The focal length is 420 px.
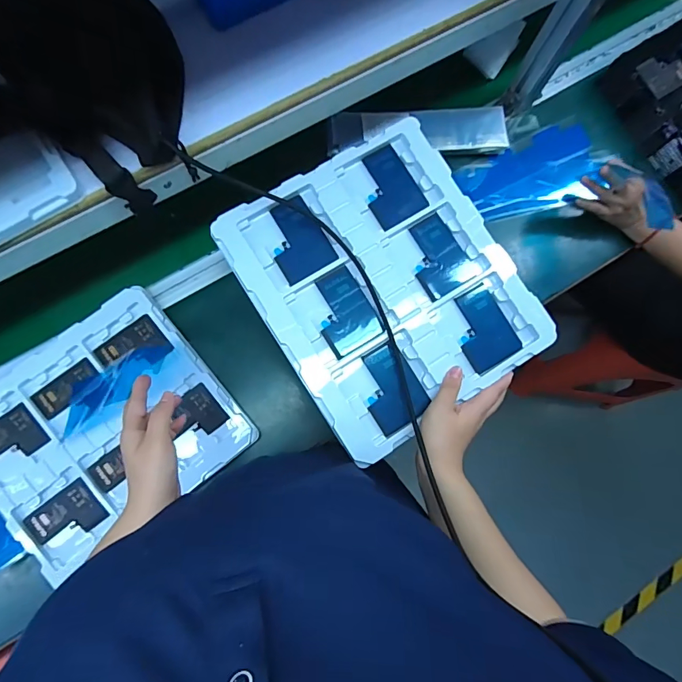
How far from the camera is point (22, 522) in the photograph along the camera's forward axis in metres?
0.532

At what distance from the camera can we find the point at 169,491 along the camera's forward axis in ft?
1.281

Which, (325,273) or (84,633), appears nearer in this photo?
(84,633)

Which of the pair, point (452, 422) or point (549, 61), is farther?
point (549, 61)

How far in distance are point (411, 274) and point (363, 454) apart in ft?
0.701

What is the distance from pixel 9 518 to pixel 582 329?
4.429ft

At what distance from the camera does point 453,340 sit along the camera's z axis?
0.485 meters

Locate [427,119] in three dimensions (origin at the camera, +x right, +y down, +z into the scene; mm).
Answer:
(136, -345, 679)

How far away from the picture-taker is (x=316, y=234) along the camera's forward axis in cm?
49.2

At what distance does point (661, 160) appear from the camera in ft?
2.396

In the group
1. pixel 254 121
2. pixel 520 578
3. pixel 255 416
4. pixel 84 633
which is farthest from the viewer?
pixel 255 416

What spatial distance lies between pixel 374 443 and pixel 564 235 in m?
0.547

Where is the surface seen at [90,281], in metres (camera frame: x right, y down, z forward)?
(-0.375, -0.088, 0.631)

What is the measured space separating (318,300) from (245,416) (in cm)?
23.4

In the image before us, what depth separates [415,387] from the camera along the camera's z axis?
1.548 feet

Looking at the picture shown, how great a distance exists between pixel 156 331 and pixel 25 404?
0.196m

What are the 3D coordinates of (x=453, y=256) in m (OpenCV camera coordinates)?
(0.132, -0.099, 0.502)

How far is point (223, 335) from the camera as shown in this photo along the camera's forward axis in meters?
0.633

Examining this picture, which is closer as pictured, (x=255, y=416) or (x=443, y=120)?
(x=255, y=416)

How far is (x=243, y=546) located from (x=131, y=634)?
0.228 feet

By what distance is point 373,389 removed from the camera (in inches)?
18.46

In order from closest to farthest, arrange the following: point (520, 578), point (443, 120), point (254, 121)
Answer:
point (520, 578) < point (254, 121) < point (443, 120)

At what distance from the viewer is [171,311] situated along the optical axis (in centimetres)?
62.6
